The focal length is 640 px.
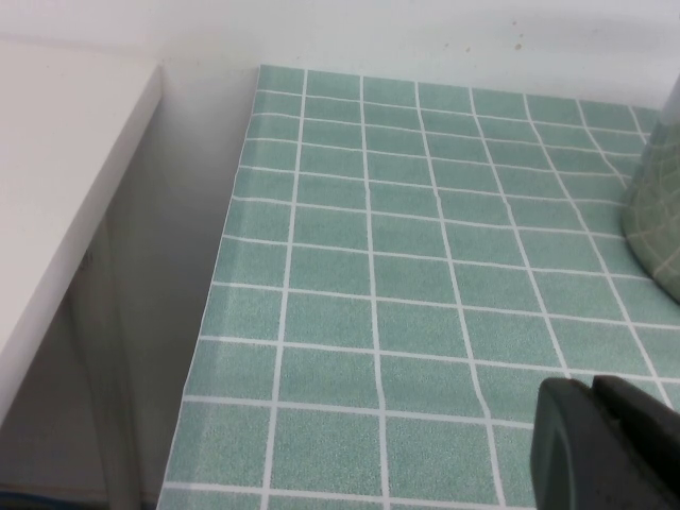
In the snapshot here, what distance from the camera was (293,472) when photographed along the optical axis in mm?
275

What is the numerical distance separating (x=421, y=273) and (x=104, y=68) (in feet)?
1.15

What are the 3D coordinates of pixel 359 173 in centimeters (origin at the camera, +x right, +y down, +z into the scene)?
(1.8, -6.6, 46.9)

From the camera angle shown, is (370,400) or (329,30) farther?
(329,30)

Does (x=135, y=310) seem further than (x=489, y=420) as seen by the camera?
Yes

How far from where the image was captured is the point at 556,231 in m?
0.44

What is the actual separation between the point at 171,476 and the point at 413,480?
10.2 centimetres

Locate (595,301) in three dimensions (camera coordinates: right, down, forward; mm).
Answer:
(155, 23, 387)

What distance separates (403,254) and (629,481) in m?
0.33

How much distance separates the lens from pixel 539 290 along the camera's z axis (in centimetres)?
38.8

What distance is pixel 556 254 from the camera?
42.0 cm

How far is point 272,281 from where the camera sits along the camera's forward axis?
36.8cm

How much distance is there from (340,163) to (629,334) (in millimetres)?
227

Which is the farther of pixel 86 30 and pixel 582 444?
pixel 86 30

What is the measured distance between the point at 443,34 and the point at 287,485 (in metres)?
0.43

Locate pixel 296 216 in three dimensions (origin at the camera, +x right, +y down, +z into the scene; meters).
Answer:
(-0.025, -0.031, 0.420)

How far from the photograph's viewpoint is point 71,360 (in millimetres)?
767

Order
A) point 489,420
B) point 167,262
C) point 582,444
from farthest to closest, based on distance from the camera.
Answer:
point 167,262 > point 489,420 > point 582,444

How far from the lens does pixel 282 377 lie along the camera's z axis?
313mm

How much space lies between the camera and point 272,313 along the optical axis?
34.8 cm

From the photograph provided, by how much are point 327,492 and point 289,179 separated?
240 mm

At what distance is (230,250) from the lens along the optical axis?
386 mm

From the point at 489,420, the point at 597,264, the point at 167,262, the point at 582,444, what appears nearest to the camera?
the point at 582,444
